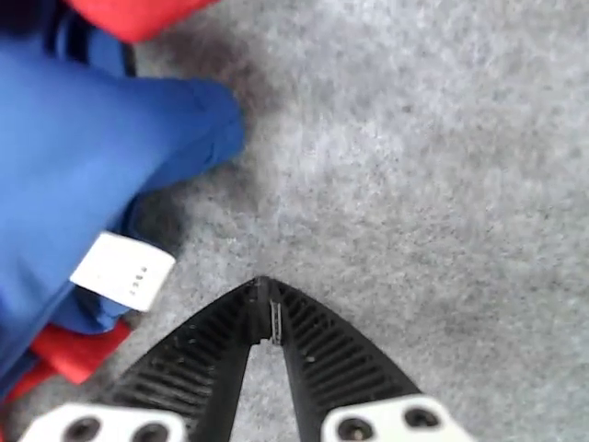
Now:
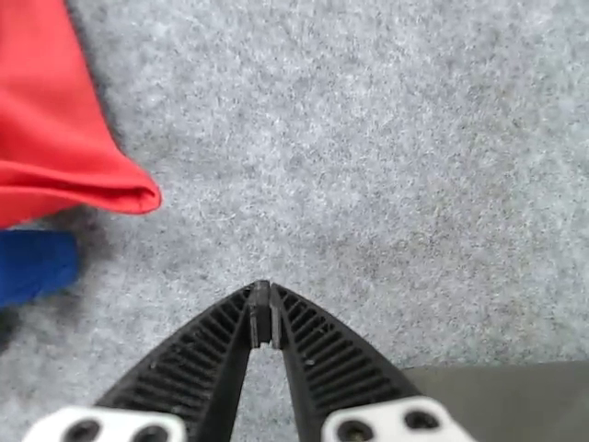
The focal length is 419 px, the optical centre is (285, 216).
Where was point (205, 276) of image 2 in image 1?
[411, 107]
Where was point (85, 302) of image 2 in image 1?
[260, 175]
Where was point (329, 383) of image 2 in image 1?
on the gripper
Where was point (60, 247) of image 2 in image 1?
[218, 98]
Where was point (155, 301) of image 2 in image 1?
[349, 156]
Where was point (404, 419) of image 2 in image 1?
on the gripper
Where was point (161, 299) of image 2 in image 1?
[356, 152]
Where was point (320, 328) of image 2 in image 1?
on the gripper
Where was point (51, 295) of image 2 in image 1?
[218, 174]
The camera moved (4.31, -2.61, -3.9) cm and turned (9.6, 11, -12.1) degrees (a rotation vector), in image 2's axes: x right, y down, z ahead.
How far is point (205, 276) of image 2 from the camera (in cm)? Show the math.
In image 1: (411, 107)
Lens distortion: small
Without the rotation = (411, 107) rotated by (-9.6, -11, 12.1) degrees = (337, 201)
Disparity in x = 337 − 205 = 132 px
Pixels from centre = 337 − 285 = 52 px
Depth = (focal length × move right − pixels from centre × move ahead) / disparity = (419 × 4.31 − 52 × (-3.9)) / 132 = (1805.89 − (-202.8)) / 132 = 2008.69 / 132 = 15.2 cm
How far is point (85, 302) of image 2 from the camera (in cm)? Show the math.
In image 1: (260, 175)
Lens distortion: small
Without the rotation = (260, 175) rotated by (-9.6, -11, 12.1) degrees = (180, 232)
Disparity in x = 180 − 85 = 95 px
Pixels from centre = 180 − 285 = -105 px
Depth = (focal length × move right − pixels from centre × move ahead) / disparity = (419 × 4.31 − (-105) × (-3.9)) / 95 = (1805.89 − 409.5) / 95 = 1396.39 / 95 = 14.7 cm
